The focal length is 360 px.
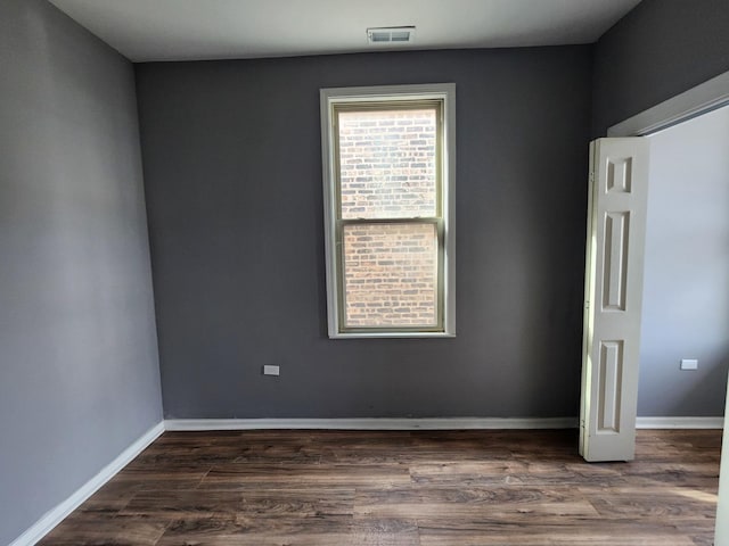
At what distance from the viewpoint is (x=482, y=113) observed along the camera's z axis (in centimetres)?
252

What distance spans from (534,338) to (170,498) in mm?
2605

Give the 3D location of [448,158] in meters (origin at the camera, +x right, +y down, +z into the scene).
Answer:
(0.59, -0.81, 2.52)

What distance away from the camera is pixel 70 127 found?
2041 mm

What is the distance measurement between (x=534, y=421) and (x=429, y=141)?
88.5 inches

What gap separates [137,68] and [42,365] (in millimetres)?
2083

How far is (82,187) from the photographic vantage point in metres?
2.12

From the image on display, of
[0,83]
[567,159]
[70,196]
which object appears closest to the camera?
[0,83]

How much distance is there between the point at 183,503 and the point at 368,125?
2677 millimetres

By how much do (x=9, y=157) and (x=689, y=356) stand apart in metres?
4.40

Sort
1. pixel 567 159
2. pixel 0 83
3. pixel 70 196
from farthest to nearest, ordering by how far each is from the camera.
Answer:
1. pixel 567 159
2. pixel 70 196
3. pixel 0 83

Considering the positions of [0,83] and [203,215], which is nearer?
[0,83]

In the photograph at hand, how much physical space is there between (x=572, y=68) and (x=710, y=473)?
2.74m

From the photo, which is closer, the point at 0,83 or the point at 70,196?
the point at 0,83

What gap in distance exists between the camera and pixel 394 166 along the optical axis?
2.61 metres

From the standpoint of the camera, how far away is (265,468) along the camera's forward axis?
7.61 ft

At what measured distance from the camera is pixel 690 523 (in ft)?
5.95

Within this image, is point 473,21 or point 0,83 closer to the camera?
point 0,83

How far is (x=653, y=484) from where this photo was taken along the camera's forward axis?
2102 millimetres

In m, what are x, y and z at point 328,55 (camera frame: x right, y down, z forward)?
(-0.25, -1.54, 2.52)

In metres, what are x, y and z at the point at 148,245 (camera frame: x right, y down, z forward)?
(-1.63, -0.21, 2.69)

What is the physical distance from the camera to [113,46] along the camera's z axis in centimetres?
234

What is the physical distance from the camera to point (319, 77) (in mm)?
2539
